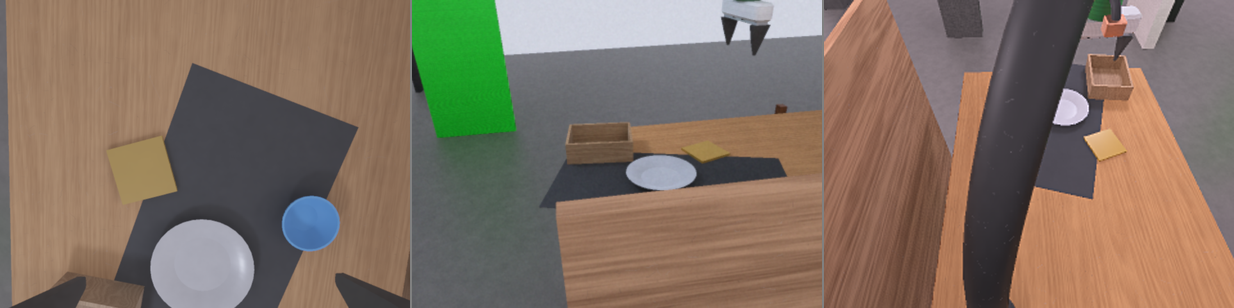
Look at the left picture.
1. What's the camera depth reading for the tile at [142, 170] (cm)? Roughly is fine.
39
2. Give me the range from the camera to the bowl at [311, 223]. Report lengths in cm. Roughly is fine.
39
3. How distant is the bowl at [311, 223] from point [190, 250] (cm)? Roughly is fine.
20
